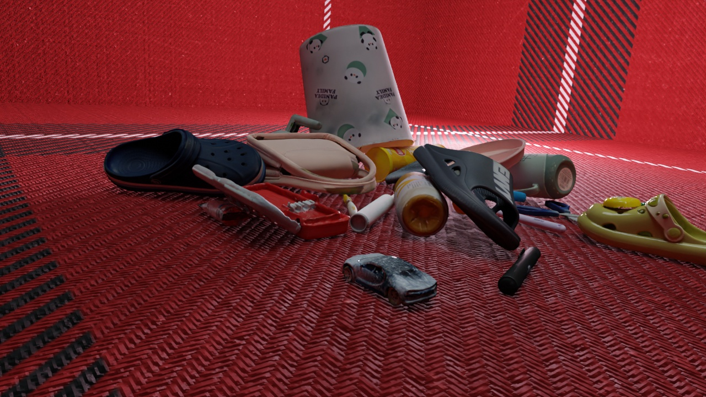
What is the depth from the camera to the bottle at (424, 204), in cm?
73.6
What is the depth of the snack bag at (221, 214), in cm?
67.5
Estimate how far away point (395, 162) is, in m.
1.037
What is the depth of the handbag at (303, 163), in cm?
86.3
